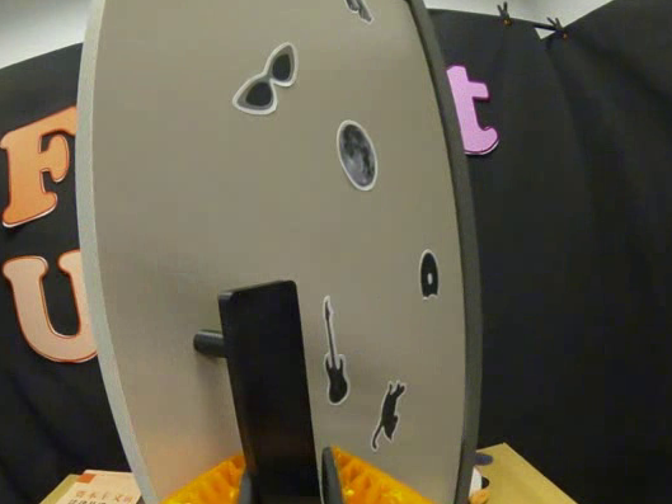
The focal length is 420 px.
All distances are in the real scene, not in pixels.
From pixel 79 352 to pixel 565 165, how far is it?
1.163m

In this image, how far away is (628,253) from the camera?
0.777 m

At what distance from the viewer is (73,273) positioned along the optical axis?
0.721 meters

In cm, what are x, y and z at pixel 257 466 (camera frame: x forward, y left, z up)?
(11.4, 2.3, -7.8)

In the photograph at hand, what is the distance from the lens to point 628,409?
2.478 feet

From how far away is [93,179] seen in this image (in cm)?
10.7

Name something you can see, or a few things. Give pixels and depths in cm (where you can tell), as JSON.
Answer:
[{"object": "dark flat handle", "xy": [269, 415]}, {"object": "shoe cabinet door", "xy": [229, 224]}, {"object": "guitar", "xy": [333, 358]}, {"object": "round moon-like disc", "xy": [356, 155]}, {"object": "dark strip", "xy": [466, 290]}, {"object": "short dark peg", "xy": [208, 343], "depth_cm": 13.1}]

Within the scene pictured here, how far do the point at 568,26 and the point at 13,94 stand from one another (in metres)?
1.357

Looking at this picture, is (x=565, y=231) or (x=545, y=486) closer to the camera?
(x=545, y=486)

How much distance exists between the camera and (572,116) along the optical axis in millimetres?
842

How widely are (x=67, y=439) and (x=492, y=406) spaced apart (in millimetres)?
994

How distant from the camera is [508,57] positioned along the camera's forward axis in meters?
0.832

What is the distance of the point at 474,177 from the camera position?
2.763 ft

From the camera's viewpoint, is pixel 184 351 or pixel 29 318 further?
pixel 29 318

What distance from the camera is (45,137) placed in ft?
2.313

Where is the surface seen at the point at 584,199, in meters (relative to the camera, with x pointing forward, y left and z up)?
(0.829, -0.574, 0.145)

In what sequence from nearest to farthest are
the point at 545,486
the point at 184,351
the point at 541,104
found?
1. the point at 184,351
2. the point at 545,486
3. the point at 541,104

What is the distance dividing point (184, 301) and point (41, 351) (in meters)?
0.855
